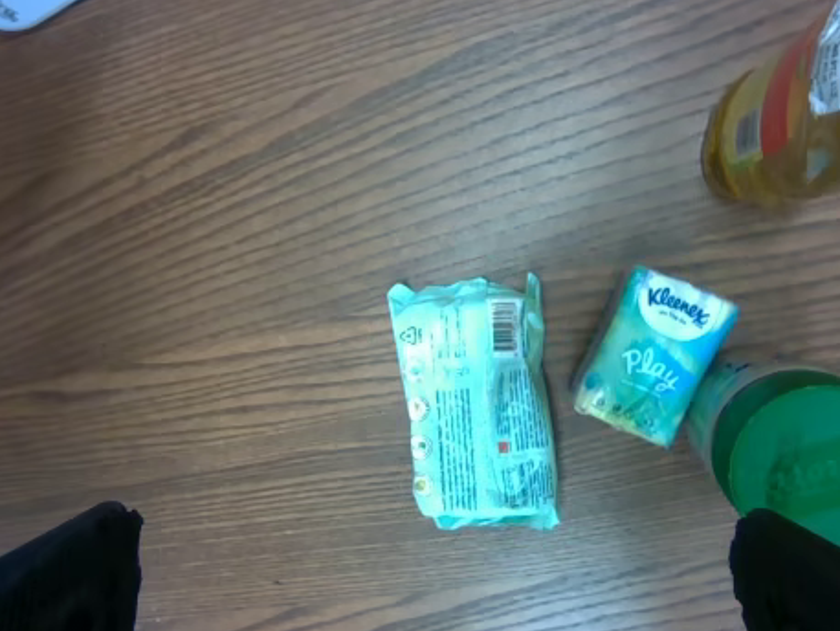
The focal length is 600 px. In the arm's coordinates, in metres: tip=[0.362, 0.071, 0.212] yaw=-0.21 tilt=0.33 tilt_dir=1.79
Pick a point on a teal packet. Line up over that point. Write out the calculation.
Teal packet: pixel (468, 327)
Going straight down, the gripper lands at: (508, 340)
Offset right in the picture ≈ -0.020 m
Offset up in the picture ≈ 0.005 m
Picture right, in the arm's axes = (cos(yaw), sin(yaw)) = (cos(-0.21), sin(-0.21)) = (0.978, -0.208)
Picture up, in the arm's axes = (-sin(yaw), cos(yaw)) = (0.208, 0.978)
Move = offset right · picture right + offset up · picture up = -0.020 · (0.978, -0.208) + 0.005 · (0.208, 0.978) = (-0.019, 0.009) m
New position = tip + move = (0.362, 0.071) + (-0.019, 0.009) = (0.343, 0.080) m
Length of the move = √((-0.019)² + 0.009²) = 0.021 m
Lined up before the move (within 0.02 m)? 0.021 ≥ 0.02, so no
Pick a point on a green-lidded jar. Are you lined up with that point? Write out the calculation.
Green-lidded jar: pixel (807, 448)
Going straight down, the gripper lands at: (508, 340)
Offset right in the picture ≈ 0.112 m
Offset up in the picture ≈ -0.026 m
Picture right, in the arm's axes = (cos(yaw), sin(yaw)) = (cos(-0.21), sin(-0.21)) = (0.978, -0.208)
Picture up, in the arm's axes = (-sin(yaw), cos(yaw)) = (0.208, 0.978)
Move = offset right · picture right + offset up · picture up = 0.112 · (0.978, -0.208) + (-0.026) · (0.208, 0.978) = (0.104, -0.049) m
New position = tip + move = (0.362, 0.071) + (0.104, -0.049) = (0.466, 0.022) m
Length of the move = √(0.104² + (-0.049)²) = 0.115 m
Lined up (within 0.02 m)? 0.115 ≥ 0.02, so no
